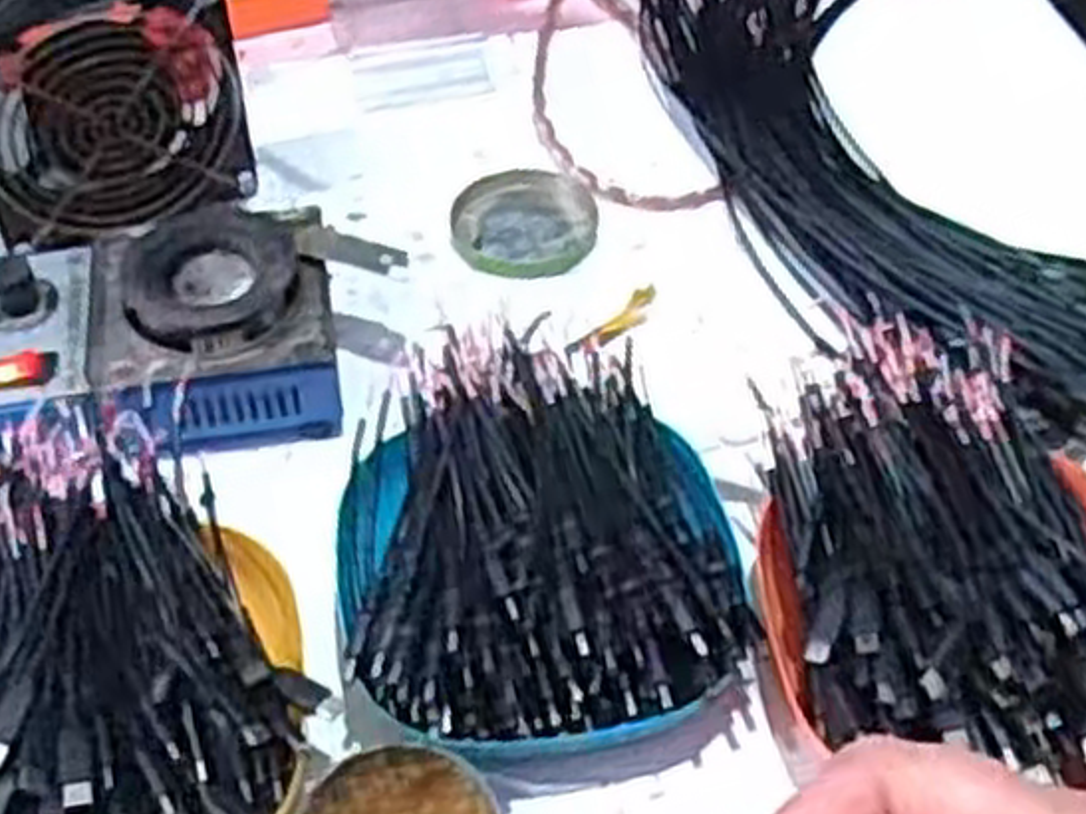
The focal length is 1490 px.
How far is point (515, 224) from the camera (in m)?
0.682
